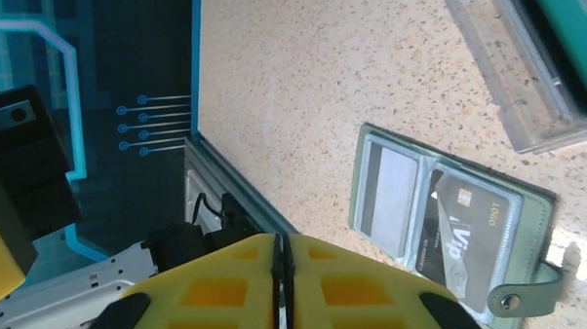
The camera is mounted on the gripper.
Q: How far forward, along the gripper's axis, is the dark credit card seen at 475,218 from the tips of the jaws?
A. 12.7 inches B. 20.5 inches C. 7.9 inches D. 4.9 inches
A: D.
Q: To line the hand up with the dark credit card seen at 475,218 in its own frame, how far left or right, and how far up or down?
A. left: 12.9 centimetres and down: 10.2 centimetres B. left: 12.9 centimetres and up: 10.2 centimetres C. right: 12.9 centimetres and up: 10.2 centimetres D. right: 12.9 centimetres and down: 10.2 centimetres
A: D.
